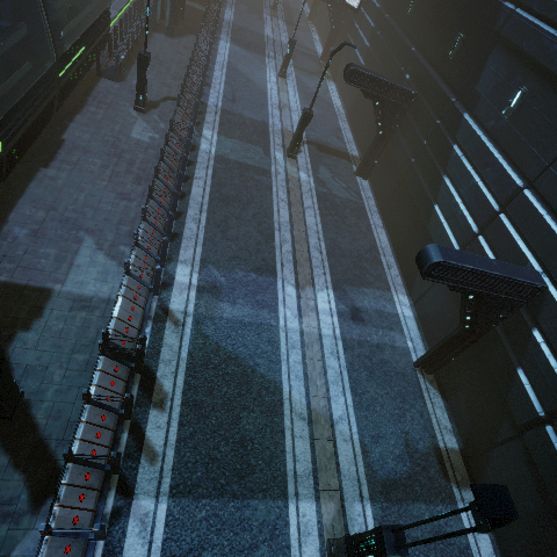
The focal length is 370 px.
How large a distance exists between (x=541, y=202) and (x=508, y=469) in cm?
750

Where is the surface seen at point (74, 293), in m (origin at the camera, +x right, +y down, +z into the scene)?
(-5.71, 0.43, 10.54)

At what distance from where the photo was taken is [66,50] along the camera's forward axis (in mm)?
14853

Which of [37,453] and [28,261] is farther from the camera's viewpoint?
[28,261]

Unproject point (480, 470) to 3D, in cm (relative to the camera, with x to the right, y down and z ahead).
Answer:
(593, 563, 1054)

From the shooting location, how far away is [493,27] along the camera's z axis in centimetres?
1367

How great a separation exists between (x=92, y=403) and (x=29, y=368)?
6.95 feet

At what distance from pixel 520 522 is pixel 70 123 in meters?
20.3

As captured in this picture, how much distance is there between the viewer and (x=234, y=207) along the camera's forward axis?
15.5 m

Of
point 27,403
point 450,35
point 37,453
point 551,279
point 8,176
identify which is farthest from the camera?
point 450,35

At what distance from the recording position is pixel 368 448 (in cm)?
1028

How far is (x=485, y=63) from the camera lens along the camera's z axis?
1400cm

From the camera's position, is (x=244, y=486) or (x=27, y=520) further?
(x=244, y=486)

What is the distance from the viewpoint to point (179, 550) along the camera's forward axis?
7.43m

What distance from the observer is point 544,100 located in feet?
36.6

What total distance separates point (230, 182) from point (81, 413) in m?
11.5

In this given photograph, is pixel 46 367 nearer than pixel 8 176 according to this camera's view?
Yes

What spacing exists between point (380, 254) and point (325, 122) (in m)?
12.1

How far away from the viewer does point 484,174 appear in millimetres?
12582

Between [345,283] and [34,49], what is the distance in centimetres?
1395

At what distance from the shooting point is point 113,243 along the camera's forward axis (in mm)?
12160

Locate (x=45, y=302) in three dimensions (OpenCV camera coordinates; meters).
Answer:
(-6.23, 0.66, 10.07)

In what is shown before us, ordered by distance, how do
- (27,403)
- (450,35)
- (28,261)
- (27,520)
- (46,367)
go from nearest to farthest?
(27,520) → (27,403) → (46,367) → (28,261) → (450,35)
